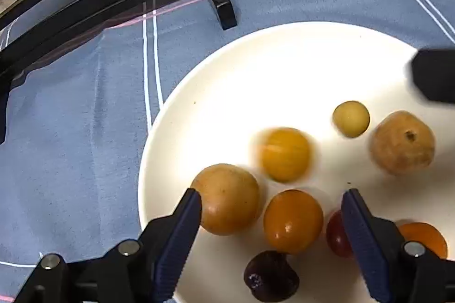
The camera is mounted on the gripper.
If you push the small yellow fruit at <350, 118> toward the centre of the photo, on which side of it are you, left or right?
Right.

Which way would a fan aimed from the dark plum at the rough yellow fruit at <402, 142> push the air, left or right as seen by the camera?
Right.

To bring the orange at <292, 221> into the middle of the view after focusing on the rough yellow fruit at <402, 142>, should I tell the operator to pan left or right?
Left.

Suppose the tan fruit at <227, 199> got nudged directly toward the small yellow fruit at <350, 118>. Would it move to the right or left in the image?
Right.

